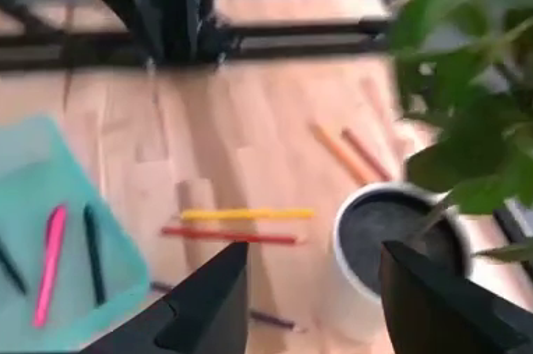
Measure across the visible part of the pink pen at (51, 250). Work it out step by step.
Real size ≈ 13.5 cm
Endpoints: (39, 327), (59, 204)
Size in pixels = √((59 - 39)² + (327 - 204)²) = 125 px
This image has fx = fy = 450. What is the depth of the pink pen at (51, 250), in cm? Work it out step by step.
Distance from the camera = focal length · real size / size in pixels = 450 · 13.5 / 125 = 48.6 cm
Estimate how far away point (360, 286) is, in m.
0.367
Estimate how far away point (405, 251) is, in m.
0.098
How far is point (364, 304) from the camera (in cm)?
37.7
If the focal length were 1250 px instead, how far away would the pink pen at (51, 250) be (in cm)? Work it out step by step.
Distance from the camera = focal length · real size / size in pixels = 1250 · 13.5 / 125 = 135.0 cm
